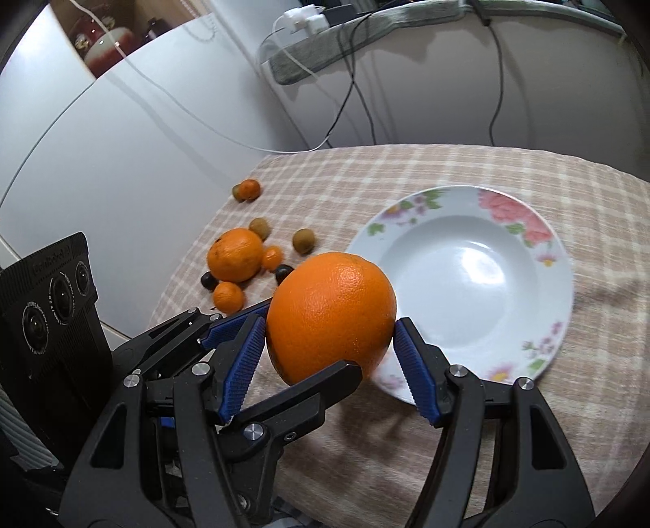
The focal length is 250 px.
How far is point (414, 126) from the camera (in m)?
0.430
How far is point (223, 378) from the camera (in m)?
0.071
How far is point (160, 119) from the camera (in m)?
0.332
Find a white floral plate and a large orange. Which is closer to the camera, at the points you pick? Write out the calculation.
White floral plate: at (477, 268), depth ≈ 17.1 cm
Large orange: at (332, 310), depth ≈ 10.3 cm
Comparison: 10.3 < 17.1
Closer: large orange
